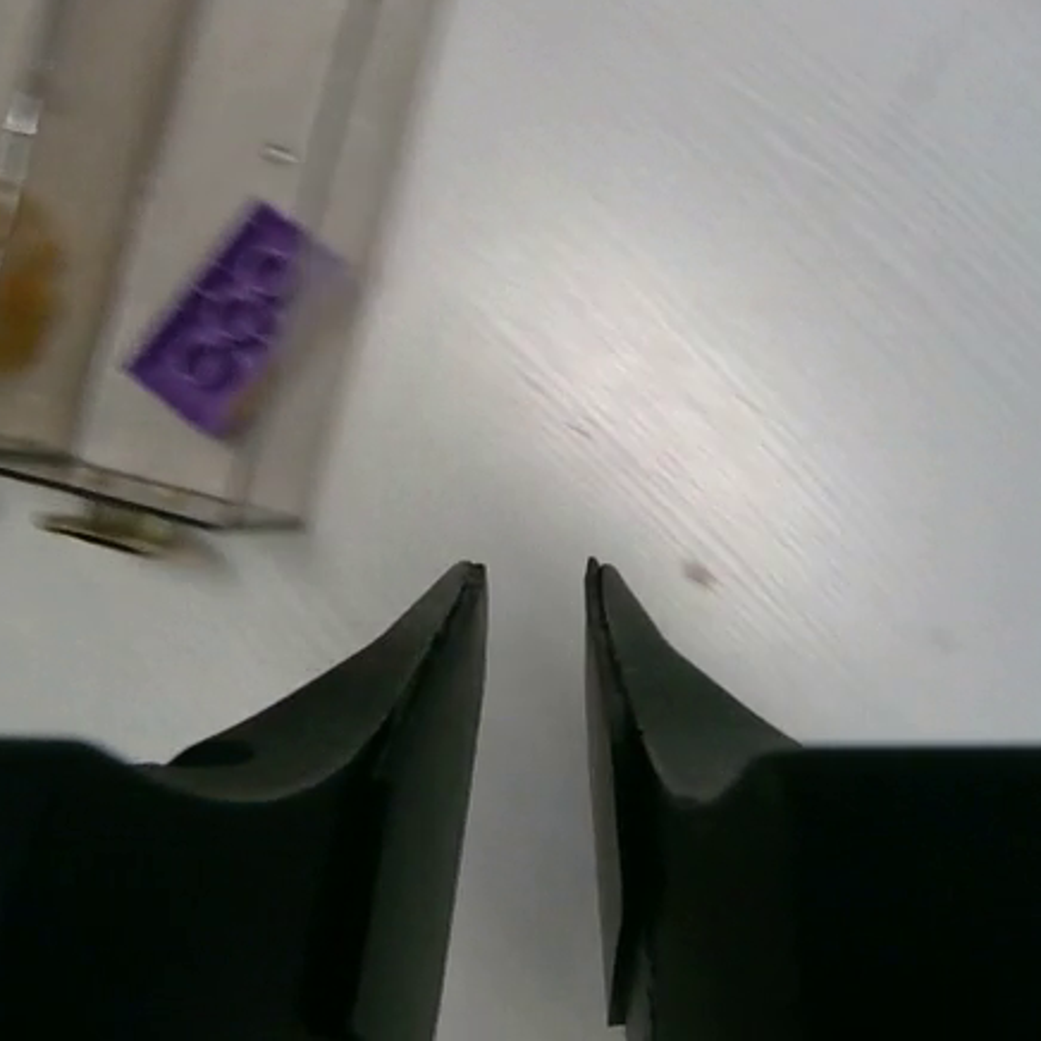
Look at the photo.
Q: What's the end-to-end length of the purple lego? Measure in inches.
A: 2.5in
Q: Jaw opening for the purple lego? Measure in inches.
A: 1.2in
